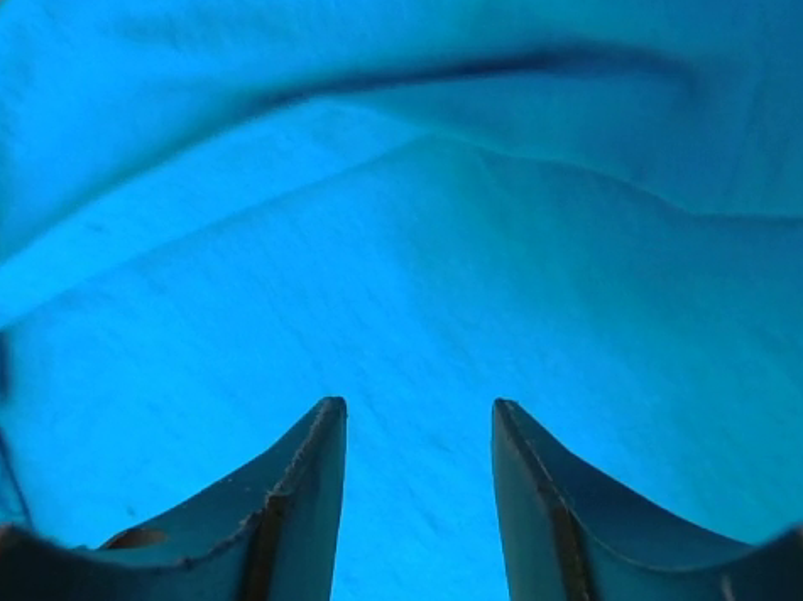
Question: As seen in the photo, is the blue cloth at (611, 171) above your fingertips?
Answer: Yes.

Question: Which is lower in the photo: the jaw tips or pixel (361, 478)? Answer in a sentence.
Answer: In the photo, pixel (361, 478) appears lower than the jaw tips.

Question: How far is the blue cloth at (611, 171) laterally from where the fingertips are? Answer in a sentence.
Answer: Taken left-right from the claw, the blue cloth at (611, 171) is located 44 mm to the right.

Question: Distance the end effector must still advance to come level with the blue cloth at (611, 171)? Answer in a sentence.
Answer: The gripper's remaining advance to be level with the blue cloth at (611, 171) is 41 mm.

